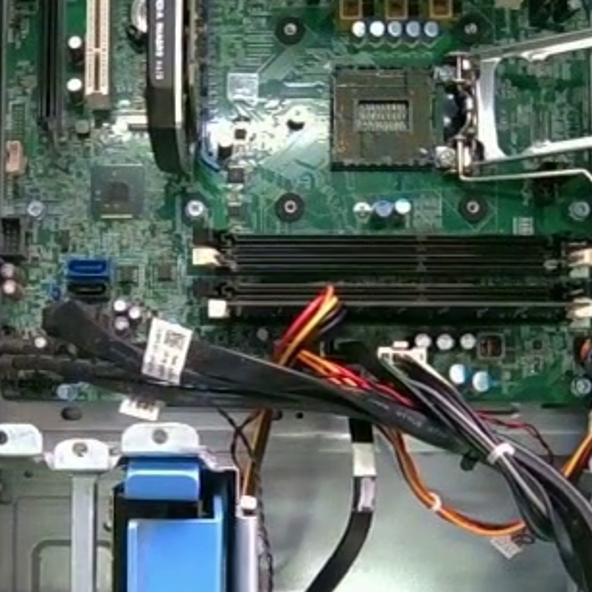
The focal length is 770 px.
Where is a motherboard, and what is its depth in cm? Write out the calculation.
Location: (240, 114)
Edge pixels: (2, 172), (558, 172)
Size in pixels = 558 - 2 = 556 px
Physical size ≈ 22.4 cm
Depth = focal length · physical size / size in pixels = 770 · 22.4 / 556 = 31.0 cm
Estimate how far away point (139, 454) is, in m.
0.172
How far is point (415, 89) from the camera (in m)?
0.311
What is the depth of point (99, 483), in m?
0.181
